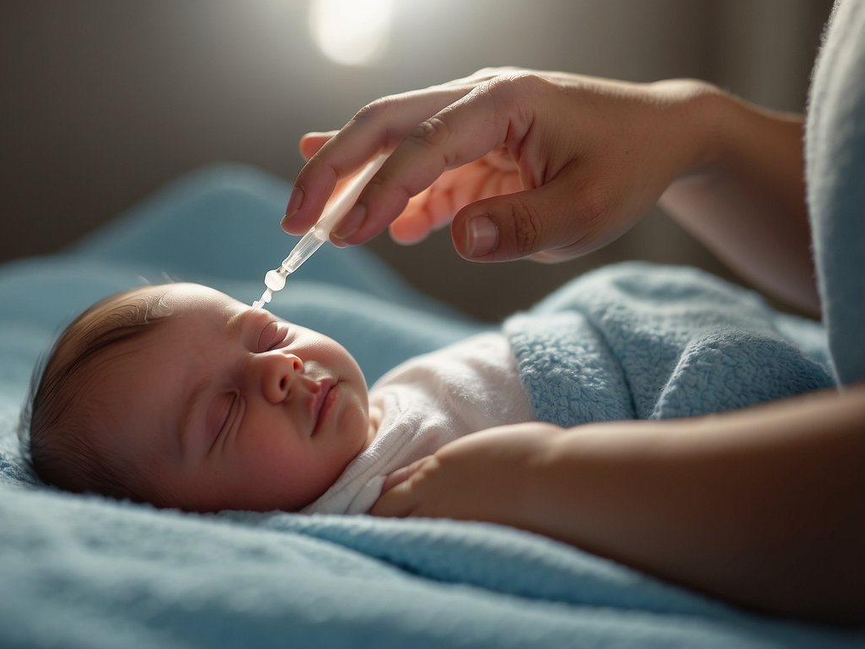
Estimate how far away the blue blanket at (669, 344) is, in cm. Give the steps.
Opposite edges: (512, 348), (822, 325)
True span ≈ 11.4 cm
Span in the image = √((822 - 512)² + (348 - 325)²) = 311 px
Focal length ≈ 1460 px
Depth = focal length × true span / span in the image = 1460 × 11.4 / 311 = 53.5 cm
